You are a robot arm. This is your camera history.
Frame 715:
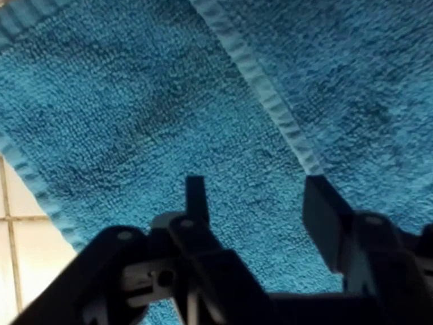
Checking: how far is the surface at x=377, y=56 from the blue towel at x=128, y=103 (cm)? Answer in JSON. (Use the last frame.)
{"estimate_cm": 11.7}
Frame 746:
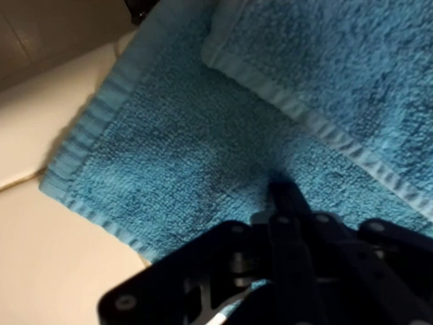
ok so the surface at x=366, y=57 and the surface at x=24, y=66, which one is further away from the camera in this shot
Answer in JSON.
{"estimate": "surface at x=24, y=66"}
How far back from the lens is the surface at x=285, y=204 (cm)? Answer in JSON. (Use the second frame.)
{"estimate_cm": 14.2}
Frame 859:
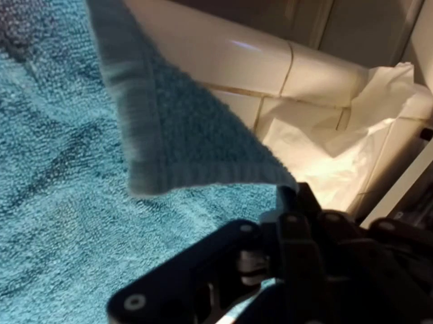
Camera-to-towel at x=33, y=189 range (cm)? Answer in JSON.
{"estimate_cm": 17.4}
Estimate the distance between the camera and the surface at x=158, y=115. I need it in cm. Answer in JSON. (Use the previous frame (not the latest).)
{"estimate_cm": 16.0}
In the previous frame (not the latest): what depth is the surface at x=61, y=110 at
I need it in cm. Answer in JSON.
{"estimate_cm": 16.2}
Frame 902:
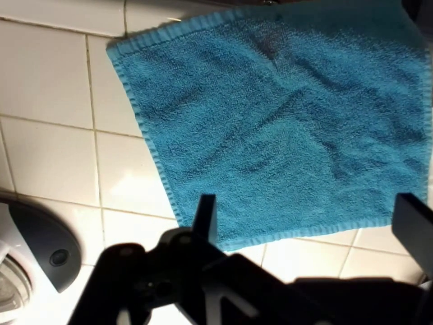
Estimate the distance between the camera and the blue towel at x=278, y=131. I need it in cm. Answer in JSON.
{"estimate_cm": 36.0}
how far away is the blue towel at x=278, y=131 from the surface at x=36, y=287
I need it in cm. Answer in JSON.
{"estimate_cm": 38.7}
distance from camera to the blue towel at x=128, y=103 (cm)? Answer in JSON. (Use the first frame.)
{"estimate_cm": 18.2}
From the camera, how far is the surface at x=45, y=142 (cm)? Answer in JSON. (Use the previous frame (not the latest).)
{"estimate_cm": 17.0}
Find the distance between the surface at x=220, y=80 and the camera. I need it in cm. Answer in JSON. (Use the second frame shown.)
{"estimate_cm": 15.2}
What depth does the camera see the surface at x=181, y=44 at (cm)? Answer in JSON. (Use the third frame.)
{"estimate_cm": 19.4}
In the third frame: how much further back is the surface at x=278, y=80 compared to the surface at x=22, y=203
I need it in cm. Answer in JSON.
{"estimate_cm": 7.5}
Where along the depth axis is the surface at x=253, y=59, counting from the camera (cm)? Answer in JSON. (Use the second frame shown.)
{"estimate_cm": 14.0}
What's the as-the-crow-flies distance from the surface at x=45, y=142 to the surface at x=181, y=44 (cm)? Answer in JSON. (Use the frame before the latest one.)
{"estimate_cm": 9.1}
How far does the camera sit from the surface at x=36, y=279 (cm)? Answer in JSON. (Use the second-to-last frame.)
{"estimate_cm": 19.4}
